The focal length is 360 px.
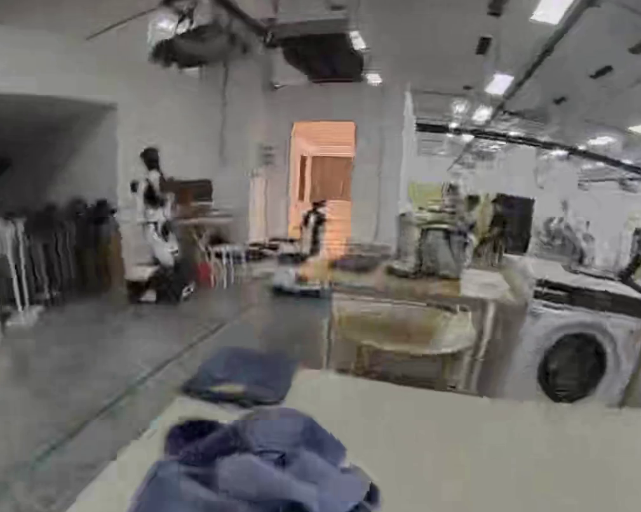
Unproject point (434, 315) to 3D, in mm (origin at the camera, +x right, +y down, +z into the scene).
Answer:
(659, 325, 2009)

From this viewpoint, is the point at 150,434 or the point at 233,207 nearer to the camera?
the point at 150,434

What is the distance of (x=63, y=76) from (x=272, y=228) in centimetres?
434.0

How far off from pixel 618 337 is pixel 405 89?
5688 millimetres

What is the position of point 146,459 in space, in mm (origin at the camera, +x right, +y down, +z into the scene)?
(-362, 396, 597)

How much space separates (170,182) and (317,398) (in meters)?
3.20

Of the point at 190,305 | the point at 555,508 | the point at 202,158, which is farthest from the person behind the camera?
the point at 202,158

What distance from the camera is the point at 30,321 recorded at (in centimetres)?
295.6

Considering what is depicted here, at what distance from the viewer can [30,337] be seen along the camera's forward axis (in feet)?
8.54

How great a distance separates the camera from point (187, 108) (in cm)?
537.9

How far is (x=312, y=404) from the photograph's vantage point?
2.804ft

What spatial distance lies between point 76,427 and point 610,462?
2288mm

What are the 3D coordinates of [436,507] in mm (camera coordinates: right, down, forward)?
(219, 449, 524)

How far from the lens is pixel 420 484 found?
587mm

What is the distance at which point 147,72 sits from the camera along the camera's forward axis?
452.3cm

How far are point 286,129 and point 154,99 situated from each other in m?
2.44

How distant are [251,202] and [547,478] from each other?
5927 mm

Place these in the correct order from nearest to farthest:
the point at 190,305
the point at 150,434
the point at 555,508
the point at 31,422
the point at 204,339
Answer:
the point at 555,508
the point at 150,434
the point at 31,422
the point at 204,339
the point at 190,305

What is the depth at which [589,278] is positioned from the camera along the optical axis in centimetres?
137.7

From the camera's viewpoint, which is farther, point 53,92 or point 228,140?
point 228,140

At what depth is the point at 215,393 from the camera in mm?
824

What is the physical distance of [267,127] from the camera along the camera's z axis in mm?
6278
